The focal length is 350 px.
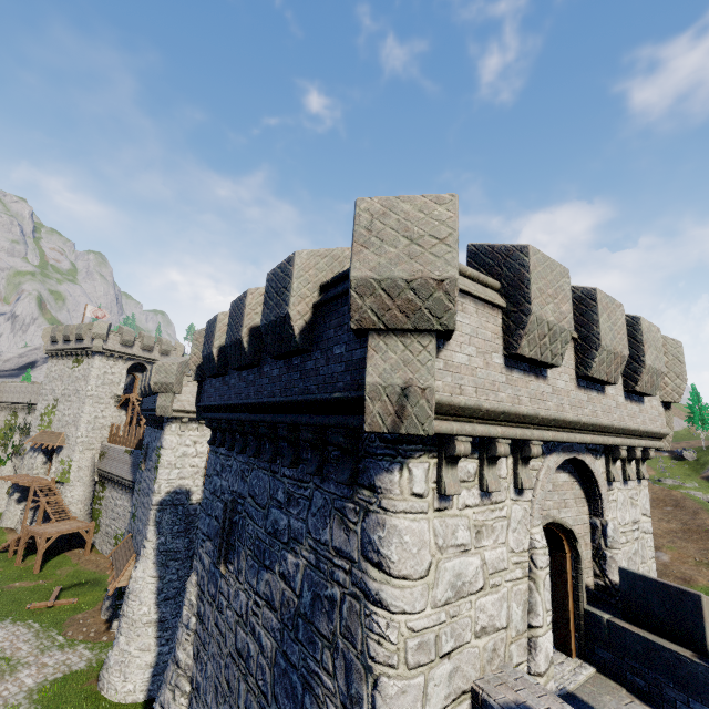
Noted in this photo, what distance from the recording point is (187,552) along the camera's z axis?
20562 mm

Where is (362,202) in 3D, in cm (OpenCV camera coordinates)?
(11, -206, 479)

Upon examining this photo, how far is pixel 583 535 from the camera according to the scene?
319 inches

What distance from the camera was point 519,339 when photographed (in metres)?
5.55

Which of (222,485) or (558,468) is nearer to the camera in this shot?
(558,468)

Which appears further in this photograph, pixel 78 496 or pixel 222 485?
pixel 78 496

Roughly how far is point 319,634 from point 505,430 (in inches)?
171

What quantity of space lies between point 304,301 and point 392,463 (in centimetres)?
317

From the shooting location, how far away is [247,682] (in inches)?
284

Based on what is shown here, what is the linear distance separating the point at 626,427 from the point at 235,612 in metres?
10.1

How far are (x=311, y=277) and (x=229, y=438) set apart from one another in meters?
6.17

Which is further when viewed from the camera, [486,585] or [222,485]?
[222,485]

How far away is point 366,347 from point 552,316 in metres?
3.20

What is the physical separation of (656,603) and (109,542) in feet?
139

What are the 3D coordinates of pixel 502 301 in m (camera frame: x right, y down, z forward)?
(2.41, -0.86, 5.77)

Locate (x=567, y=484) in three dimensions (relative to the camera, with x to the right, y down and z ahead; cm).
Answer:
(485, 296, 806)

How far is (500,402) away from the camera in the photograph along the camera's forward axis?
5.53m

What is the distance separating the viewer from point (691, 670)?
5918mm

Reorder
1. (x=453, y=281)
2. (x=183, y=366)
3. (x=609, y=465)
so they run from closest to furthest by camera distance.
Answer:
(x=453, y=281) < (x=609, y=465) < (x=183, y=366)

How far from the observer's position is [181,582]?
20.1m

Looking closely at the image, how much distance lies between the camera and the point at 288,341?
6.40m

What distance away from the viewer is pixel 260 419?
25.9 ft

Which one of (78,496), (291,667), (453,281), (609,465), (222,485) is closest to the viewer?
(453,281)
